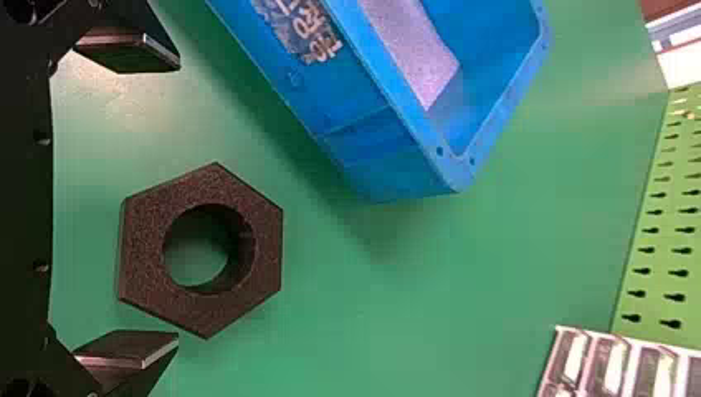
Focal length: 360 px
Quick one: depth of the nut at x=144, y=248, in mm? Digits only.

178

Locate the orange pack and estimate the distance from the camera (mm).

Not in this picture.

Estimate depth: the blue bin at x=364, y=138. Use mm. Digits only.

255

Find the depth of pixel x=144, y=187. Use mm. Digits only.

221

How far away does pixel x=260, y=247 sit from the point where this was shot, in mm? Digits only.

213

